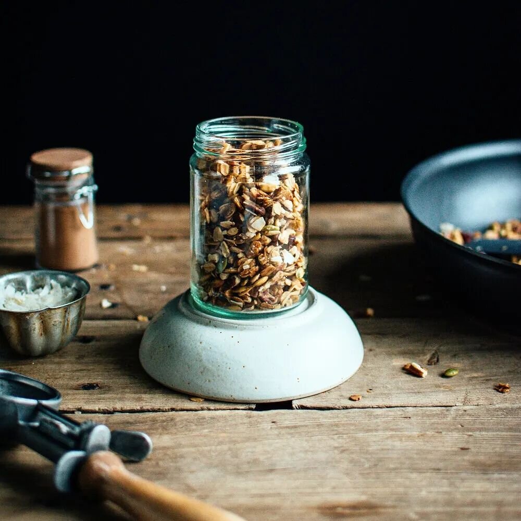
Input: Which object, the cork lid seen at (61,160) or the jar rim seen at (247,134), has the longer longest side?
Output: The jar rim
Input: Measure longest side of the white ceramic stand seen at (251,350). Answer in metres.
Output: 0.140 meters
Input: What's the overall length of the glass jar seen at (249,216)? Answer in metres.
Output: 0.125 meters
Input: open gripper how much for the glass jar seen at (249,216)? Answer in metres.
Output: 0.072 meters
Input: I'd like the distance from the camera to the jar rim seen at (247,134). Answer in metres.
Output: 0.776 meters
